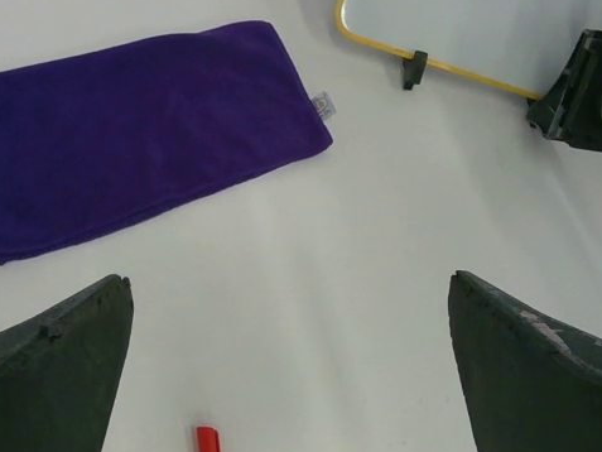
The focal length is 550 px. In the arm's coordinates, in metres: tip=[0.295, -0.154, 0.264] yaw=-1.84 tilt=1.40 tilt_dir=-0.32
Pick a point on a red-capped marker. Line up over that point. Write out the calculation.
Red-capped marker: pixel (206, 433)
Where the gripper would land: (190, 425)
Gap right in the image: about 0.009 m
Gap up in the image: about -0.007 m
Image right, in the arm's axes = (cos(yaw), sin(yaw)) = (cos(-1.84), sin(-1.84)) = (-0.266, -0.964)
Image up, in the arm's axes = (-sin(yaw), cos(yaw)) = (0.964, -0.266)
Move = gap right * image right + gap up * image up = 0.009 * (-0.266, -0.964) + (-0.007) * (0.964, -0.266) = (-0.009, -0.007) m
New position = tip + move = (0.295, -0.154) + (-0.009, -0.007) = (0.286, -0.161) m
Distance to move = sqrt((-0.009)^2 + (-0.007)^2) = 0.011 m
Already lined up (within 0.02 m)? 0.011 < 0.02, so yes
